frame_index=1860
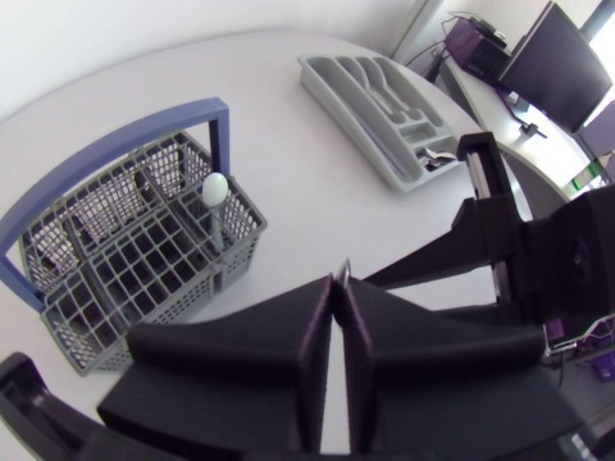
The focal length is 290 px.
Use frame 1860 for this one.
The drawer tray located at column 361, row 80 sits 59.2 cm from the camera.
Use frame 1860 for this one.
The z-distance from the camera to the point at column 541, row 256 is 9.7 cm.
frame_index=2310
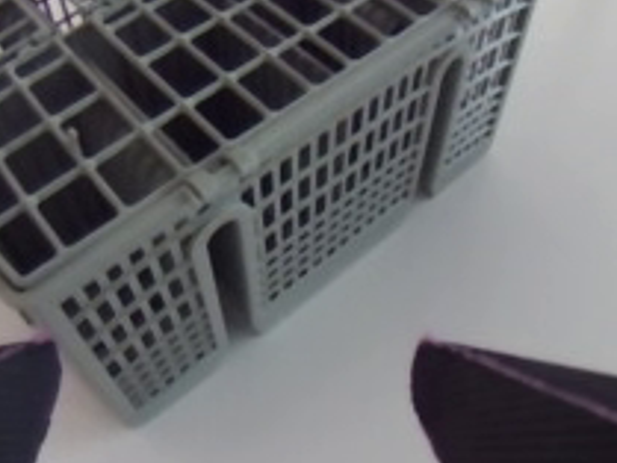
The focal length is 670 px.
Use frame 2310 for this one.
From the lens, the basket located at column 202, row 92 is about 17.1 cm away.
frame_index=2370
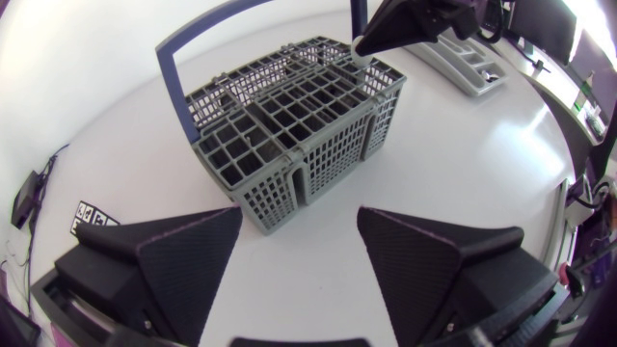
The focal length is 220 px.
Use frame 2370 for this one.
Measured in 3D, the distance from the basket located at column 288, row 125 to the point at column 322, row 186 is 9.2 cm.
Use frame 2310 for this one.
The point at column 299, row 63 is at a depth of 18.7 cm.
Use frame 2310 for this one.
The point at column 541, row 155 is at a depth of 31.3 cm.
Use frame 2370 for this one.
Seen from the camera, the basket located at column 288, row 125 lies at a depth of 18.5 cm.
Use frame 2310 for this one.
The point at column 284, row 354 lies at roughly 25.9 cm from the camera.
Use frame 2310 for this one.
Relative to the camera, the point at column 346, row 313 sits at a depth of 26.9 cm.
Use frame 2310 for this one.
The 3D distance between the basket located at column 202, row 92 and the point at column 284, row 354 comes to 12.4 cm.
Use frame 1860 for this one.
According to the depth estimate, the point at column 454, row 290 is 43.2 cm from the camera.
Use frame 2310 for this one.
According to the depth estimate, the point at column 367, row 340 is 26.3 cm from the camera.
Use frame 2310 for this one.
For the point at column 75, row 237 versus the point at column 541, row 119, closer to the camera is the point at column 75, row 237.
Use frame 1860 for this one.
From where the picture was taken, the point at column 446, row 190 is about 54.6 cm away.
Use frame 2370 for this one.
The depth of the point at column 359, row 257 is 21.8 cm.
